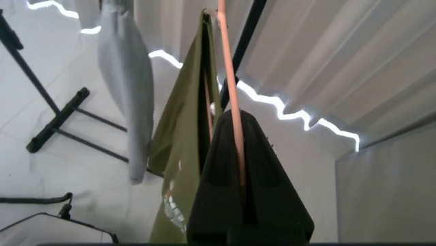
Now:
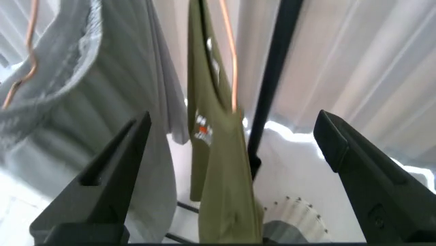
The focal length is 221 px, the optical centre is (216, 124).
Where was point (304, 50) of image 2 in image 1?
[279, 13]
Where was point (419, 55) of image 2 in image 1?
[368, 33]
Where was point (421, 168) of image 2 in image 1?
[353, 133]
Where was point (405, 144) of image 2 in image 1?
[345, 112]
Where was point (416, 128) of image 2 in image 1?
[355, 98]
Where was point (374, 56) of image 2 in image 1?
[335, 29]
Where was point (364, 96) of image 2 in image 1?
[321, 64]
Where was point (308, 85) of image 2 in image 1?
[278, 48]
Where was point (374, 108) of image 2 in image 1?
[327, 77]
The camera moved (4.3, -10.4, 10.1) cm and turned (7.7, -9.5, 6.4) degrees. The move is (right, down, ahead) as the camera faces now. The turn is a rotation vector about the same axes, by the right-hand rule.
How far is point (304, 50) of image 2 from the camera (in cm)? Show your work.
Match in image 1: (279, 13)
Lens distortion: small
Without the rotation = (279, 13) rotated by (-7.7, 9.5, -6.4) degrees = (304, 35)
Parallax in y = 35 - 50 = -15 px
Pixels from centre = 35 - 124 = -89 px
Depth = (focal length × move down - pixels from centre × move ahead) / parallax = (221 × (-10.4) - (-89) × 10.1) / (-15) = (-2298.4 - (-898.9)) / (-15) = -1399.5 / (-15) = 93.3 cm
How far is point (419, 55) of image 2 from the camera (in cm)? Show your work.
Match in image 1: (368, 33)
Lens distortion: small
Without the rotation = (368, 33) rotated by (-7.7, 9.5, -6.4) degrees = (408, 37)
Parallax in y = 37 - 55 = -18 px
Pixels from centre = 37 - 124 = -87 px
Depth = (focal length × move down - pixels from centre × move ahead) / parallax = (221 × (-10.4) - (-87) × 10.1) / (-18) = (-2298.4 - (-878.7)) / (-18) = -1419.7 / (-18) = 78.9 cm
